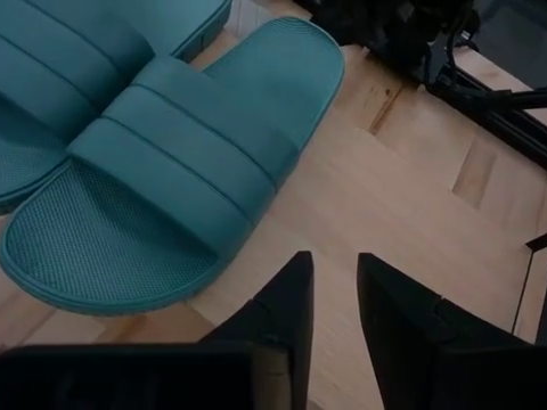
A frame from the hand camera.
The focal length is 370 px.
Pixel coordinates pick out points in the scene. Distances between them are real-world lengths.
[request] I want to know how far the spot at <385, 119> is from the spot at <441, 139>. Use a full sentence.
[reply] The distance of the spot at <385, 119> from the spot at <441, 139> is about 9.5 centimeters.
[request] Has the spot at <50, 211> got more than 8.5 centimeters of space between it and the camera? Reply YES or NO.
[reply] YES
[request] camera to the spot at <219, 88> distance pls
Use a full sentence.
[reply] The estimated depth of the spot at <219, 88> from the camera is 20.2 centimeters.
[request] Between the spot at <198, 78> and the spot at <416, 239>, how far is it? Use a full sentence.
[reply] The vector from the spot at <416, 239> to the spot at <198, 78> has a length of 18.4 centimeters.
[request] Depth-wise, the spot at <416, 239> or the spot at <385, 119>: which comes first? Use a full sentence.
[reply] The spot at <416, 239> and the spot at <385, 119> differ in depth, and the closer of them is the spot at <416, 239>.
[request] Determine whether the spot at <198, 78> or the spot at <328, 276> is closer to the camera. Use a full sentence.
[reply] Checking the spot at <198, 78> against the spot at <328, 276>, the one with less depth is the spot at <198, 78>.
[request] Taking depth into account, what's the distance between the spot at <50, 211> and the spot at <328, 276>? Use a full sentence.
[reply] Taking depth into account, the spot at <50, 211> and the spot at <328, 276> are 16.0 centimeters apart.
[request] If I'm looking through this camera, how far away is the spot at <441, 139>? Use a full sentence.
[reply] The spot at <441, 139> lies at roughly 54.6 centimeters from the camera.
